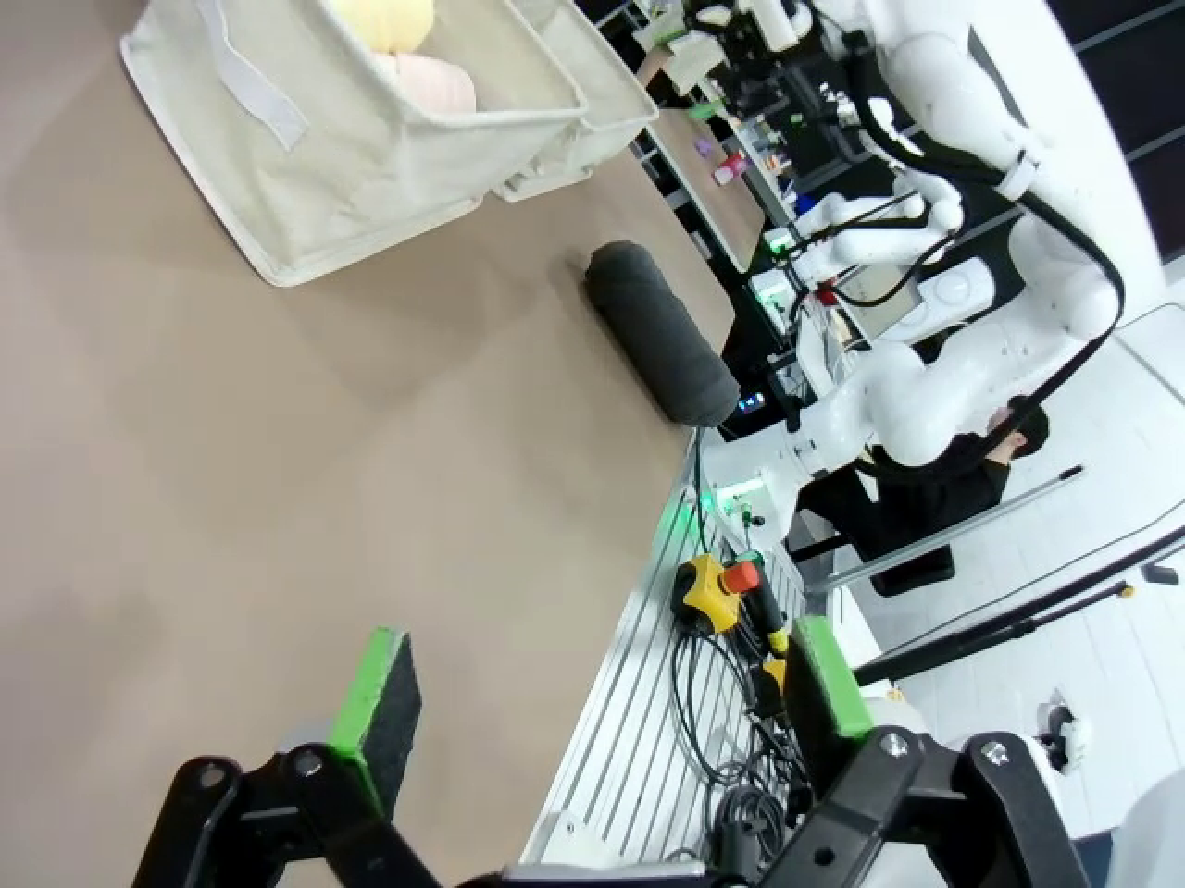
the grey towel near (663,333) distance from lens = 25 inches
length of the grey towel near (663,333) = 9 inches
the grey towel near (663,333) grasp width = 3 inches
